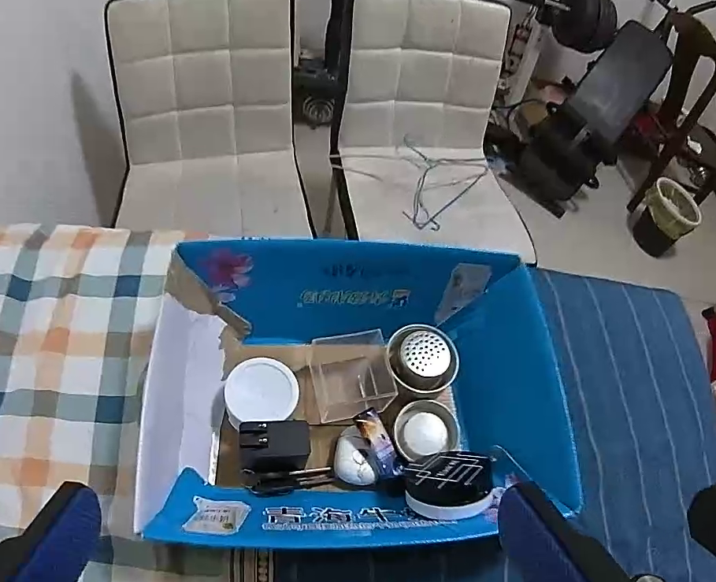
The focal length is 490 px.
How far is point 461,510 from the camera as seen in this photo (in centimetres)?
33.6

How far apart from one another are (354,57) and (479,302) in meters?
0.736

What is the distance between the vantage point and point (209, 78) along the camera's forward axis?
0.956m

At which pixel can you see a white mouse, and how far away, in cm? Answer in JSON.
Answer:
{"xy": [354, 459], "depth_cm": 40.8}

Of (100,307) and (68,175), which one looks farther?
(68,175)

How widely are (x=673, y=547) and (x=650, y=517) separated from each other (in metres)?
0.054

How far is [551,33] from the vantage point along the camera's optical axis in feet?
6.038

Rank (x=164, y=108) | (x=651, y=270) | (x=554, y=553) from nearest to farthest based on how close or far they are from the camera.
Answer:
(x=554, y=553) < (x=164, y=108) < (x=651, y=270)

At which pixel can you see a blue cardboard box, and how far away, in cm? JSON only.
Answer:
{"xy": [545, 359], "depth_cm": 40.3}

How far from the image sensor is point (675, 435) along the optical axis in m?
0.503

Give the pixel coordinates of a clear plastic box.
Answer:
[350, 380]

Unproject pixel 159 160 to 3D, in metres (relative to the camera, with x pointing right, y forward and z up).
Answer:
(-0.462, 1.055, 0.322)

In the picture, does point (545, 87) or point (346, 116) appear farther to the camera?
point (545, 87)

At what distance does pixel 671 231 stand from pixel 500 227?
1.104 metres

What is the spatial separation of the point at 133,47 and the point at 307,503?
0.951 meters

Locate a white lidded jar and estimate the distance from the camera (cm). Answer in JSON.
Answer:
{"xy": [260, 392], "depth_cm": 41.2}

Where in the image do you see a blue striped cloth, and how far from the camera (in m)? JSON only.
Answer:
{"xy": [626, 375], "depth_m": 0.541}

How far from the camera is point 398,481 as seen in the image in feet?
1.398

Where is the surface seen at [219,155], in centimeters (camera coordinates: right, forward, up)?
(-32.3, 109.5, 33.1)

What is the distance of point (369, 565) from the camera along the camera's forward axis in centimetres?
37.6

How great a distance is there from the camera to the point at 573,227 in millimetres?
1787

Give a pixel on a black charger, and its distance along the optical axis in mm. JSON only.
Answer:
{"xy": [276, 443], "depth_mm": 374}

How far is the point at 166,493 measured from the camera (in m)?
0.338
